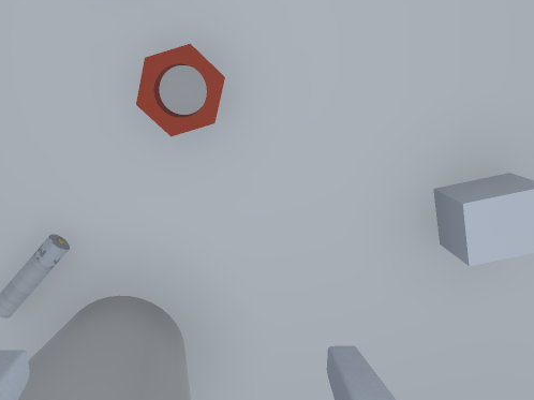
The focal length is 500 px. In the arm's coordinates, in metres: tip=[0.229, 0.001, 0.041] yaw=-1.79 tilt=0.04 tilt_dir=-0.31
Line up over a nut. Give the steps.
Nut: pixel (152, 90)
Where the gripper would land: (200, 218)
Offset right in the image ≈ -0.018 m
Offset up in the image ≈ 0.057 m
Image right, in the arm's axes = (cos(yaw), sin(yaw)) = (cos(-1.79), sin(-1.79)) = (-0.217, -0.976)
Image up, in the arm's axes = (-sin(yaw), cos(yaw)) = (0.976, -0.217)
Move = offset right × image right + offset up × image up = -0.018 × (-0.217, -0.976) + 0.057 × (0.976, -0.217) = (0.060, 0.005) m
Goal = tip + move = (0.229, 0.001) + (0.060, 0.005) = (0.289, 0.006) m
Length of the move = √(0.060² + 0.005²) = 0.060 m
Already lined up (within 0.02 m)? 0.060 ≥ 0.02, so no
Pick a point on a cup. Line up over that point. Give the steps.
Cup: pixel (110, 384)
Where the gripper would land: (200, 218)
Offset right in the image ≈ -0.024 m
Offset up in the image ≈ -0.029 m
Image right, in the arm's axes = (cos(yaw), sin(yaw)) = (cos(-1.79), sin(-1.79)) = (-0.217, -0.976)
Image up, in the arm's axes = (-sin(yaw), cos(yaw)) = (0.976, -0.217)
Move = offset right × image right + offset up × image up = -0.024 × (-0.217, -0.976) + (-0.029) × (0.976, -0.217) = (-0.023, 0.030) m
Goal = tip + move = (0.229, 0.001) + (-0.023, 0.030) = (0.206, 0.031) m
Length of the move = √((-0.023)² + 0.030²) = 0.038 m
Already lined up (within 0.02 m)? 0.038 ≥ 0.02, so no
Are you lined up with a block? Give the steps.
Block: pixel (494, 218)
Where the gripper would land: (200, 218)
Offset right in the image ≈ 0.120 m
Offset up in the image ≈ 0.008 m
Image right, in the arm's axes = (cos(yaw), sin(yaw)) = (cos(-1.79), sin(-1.79)) = (-0.217, -0.976)
Image up, in the arm's axes = (-sin(yaw), cos(yaw)) = (0.976, -0.217)
Move = offset right × image right + offset up × image up = 0.120 × (-0.217, -0.976) + 0.008 × (0.976, -0.217) = (-0.018, -0.119) m
Goal = tip + move = (0.229, 0.001) + (-0.018, -0.119) = (0.211, -0.118) m
Length of the move = √((-0.018)² + (-0.119)²) = 0.120 m
Lined up (within 0.02 m)? 0.120 ≥ 0.02, so no
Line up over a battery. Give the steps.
Battery: pixel (30, 276)
Where the gripper would land: (200, 218)
Offset right in the image ≈ -0.075 m
Offset up in the image ≈ -0.024 m
Image right, in the arm's axes = (cos(yaw), sin(yaw)) = (cos(-1.79), sin(-1.79)) = (-0.217, -0.976)
Image up, in the arm's axes = (-sin(yaw), cos(yaw)) = (0.976, -0.217)
Move = offset right × image right + offset up × image up = -0.075 × (-0.217, -0.976) + (-0.024) × (0.976, -0.217) = (-0.007, 0.078) m
Goal = tip + move = (0.229, 0.001) + (-0.007, 0.078) = (0.222, 0.079) m
Length of the move = √((-0.007)² + 0.078²) = 0.078 m
Already lined up (within 0.02 m)? 0.078 ≥ 0.02, so no
